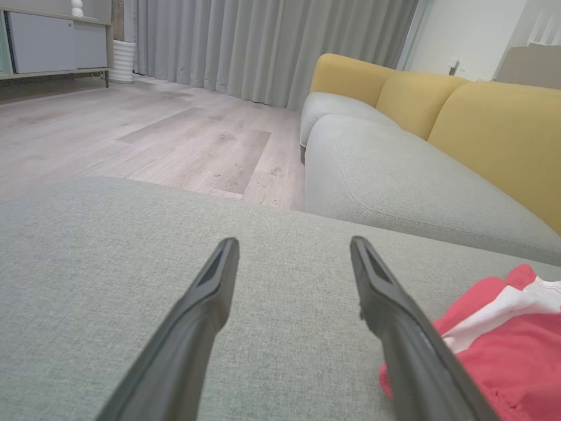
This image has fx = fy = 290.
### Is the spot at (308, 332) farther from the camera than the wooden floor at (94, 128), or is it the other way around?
the wooden floor at (94, 128)

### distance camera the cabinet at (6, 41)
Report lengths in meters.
1.54 m

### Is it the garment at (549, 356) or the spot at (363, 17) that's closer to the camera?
the garment at (549, 356)

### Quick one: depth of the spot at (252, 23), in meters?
3.14 m

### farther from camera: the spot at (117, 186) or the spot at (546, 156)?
the spot at (546, 156)

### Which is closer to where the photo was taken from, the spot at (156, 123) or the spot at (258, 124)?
the spot at (156, 123)

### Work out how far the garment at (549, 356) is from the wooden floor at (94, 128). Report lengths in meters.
1.91 m

